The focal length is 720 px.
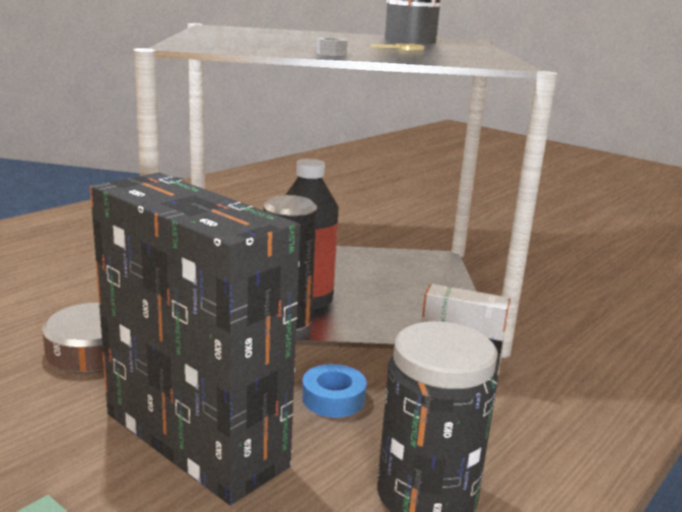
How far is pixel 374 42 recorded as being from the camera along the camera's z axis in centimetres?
79.8

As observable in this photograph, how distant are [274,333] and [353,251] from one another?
479 mm

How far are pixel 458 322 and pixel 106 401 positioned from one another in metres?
0.322

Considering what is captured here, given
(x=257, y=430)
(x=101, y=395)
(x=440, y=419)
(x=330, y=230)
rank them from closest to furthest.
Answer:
(x=440, y=419), (x=257, y=430), (x=101, y=395), (x=330, y=230)

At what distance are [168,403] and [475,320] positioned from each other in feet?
0.942

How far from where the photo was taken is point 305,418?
2.036 ft

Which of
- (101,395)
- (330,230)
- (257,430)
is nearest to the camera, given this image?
(257,430)

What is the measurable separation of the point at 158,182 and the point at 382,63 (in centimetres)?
22.3

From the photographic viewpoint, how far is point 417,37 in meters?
0.803

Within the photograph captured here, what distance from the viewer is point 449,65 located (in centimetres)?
64.6

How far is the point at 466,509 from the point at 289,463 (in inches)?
5.44

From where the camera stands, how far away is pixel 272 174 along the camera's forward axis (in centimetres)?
130.8

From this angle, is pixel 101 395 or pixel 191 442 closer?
pixel 191 442

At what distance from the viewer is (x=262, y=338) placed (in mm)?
488

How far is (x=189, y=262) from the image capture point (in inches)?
18.62

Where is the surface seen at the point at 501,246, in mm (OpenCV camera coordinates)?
(230, -14, 1034)

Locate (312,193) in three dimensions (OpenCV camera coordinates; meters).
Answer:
(-0.030, -0.066, 0.762)

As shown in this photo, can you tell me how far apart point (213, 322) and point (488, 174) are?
1.013 meters

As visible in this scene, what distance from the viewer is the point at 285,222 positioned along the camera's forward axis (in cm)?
48.2

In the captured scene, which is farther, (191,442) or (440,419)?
(191,442)

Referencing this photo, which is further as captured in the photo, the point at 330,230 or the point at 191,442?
the point at 330,230

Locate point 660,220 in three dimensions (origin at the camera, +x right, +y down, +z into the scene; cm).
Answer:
(52.3, -5.7, 118.5)

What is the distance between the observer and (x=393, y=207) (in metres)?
1.169
